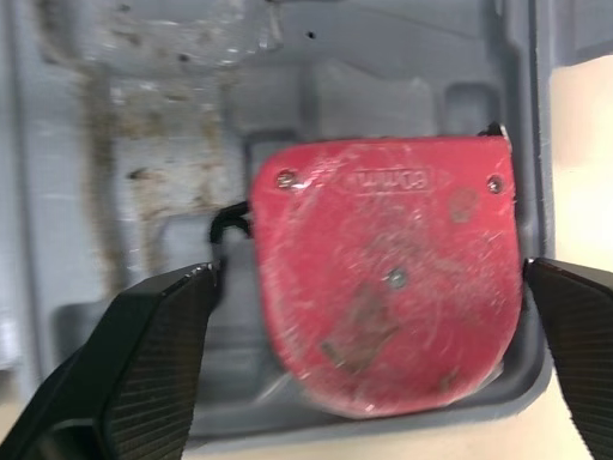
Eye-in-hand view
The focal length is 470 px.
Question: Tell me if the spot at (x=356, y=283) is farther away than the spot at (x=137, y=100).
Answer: No

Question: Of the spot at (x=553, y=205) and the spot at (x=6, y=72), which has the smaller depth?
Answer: That would be the spot at (x=6, y=72).

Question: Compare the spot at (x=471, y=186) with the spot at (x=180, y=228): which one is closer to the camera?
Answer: The spot at (x=471, y=186) is the nearer one.

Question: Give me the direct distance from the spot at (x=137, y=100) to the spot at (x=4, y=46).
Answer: Roughly 29 mm in a straight line.

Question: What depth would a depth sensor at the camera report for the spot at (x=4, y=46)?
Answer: 106 mm.

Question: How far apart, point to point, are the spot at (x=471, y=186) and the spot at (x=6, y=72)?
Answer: Roughly 104 mm.

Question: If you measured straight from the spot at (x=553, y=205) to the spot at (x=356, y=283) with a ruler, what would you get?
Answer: approx 76 mm

